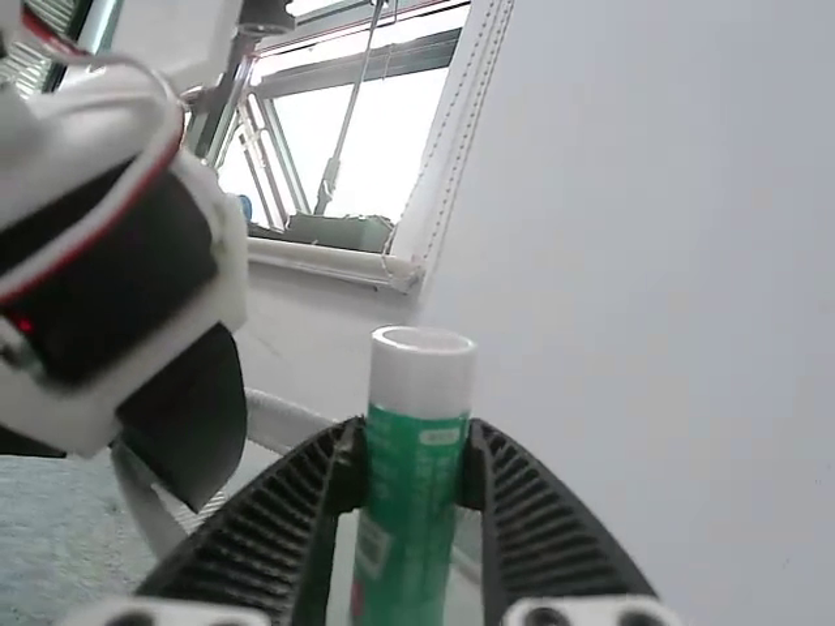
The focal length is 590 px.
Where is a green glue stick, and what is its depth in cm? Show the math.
Position in the image: (422, 365)
Opposite edges: (371, 475), (458, 482)
Size in the image = √((458 − 371)² + (482 − 475)²) = 87 px
Actual size ≈ 1.7 cm
Depth = focal length × actual size ÷ size in the image = 590 × 1.7 ÷ 87 = 11.5 cm
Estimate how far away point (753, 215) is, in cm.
45.8
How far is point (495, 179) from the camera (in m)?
0.633
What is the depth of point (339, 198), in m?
1.071
